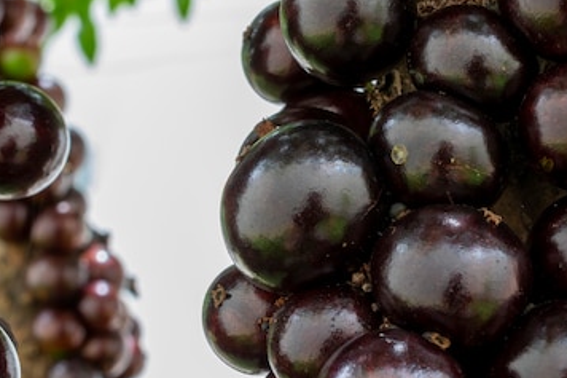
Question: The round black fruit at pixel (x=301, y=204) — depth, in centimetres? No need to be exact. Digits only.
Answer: 26

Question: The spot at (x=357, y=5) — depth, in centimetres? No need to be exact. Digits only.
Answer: 27

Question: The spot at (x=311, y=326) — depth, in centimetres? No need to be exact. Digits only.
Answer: 26

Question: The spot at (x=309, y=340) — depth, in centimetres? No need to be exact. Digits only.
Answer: 26

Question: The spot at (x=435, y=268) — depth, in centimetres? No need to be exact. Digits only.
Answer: 25

